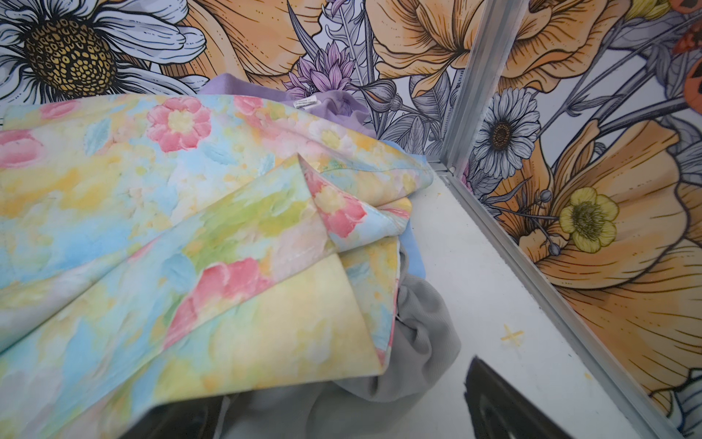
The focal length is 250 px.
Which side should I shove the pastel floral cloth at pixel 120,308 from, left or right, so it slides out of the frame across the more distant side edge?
Left.
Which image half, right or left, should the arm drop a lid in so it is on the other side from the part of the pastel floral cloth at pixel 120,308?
Right.
